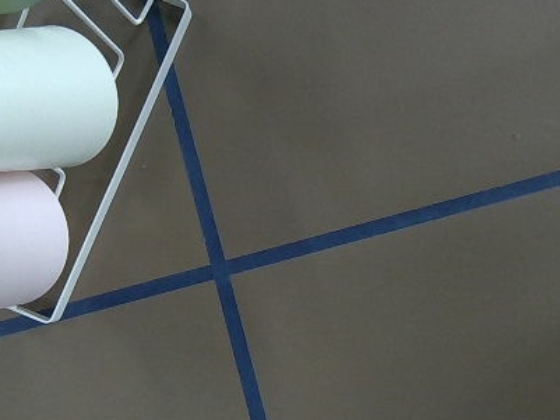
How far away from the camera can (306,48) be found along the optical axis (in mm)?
433

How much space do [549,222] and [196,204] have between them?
0.23 m

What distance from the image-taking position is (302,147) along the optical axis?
0.43 metres

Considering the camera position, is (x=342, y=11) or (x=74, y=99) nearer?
(x=74, y=99)

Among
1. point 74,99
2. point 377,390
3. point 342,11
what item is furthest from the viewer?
point 342,11

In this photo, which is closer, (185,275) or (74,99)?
(74,99)

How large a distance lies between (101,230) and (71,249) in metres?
0.02

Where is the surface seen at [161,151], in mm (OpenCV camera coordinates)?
(-79, -39, 428)

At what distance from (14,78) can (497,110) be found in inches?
11.56

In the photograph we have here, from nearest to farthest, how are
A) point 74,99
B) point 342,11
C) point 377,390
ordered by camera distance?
point 74,99 → point 377,390 → point 342,11

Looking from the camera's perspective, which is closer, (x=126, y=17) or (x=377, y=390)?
(x=377, y=390)

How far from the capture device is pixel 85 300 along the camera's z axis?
1.374ft

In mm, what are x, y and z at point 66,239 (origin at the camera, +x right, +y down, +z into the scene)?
(-110, 15, 333)

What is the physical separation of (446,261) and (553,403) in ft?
0.35

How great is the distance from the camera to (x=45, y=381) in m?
0.41

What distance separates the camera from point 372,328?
0.41 meters

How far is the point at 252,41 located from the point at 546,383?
288 mm

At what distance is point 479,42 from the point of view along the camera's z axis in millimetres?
430

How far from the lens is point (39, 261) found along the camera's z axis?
31.6 cm

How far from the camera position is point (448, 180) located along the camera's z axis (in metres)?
0.42

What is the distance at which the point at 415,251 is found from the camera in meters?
0.42

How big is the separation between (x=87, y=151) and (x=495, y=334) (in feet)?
0.88

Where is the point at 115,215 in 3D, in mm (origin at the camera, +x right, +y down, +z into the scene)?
(-108, 4, 424)
